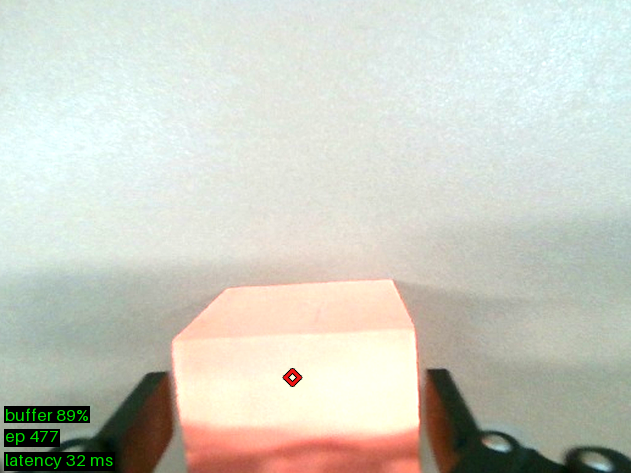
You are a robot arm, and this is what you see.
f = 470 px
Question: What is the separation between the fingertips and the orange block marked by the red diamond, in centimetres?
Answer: About 5.4 centimetres

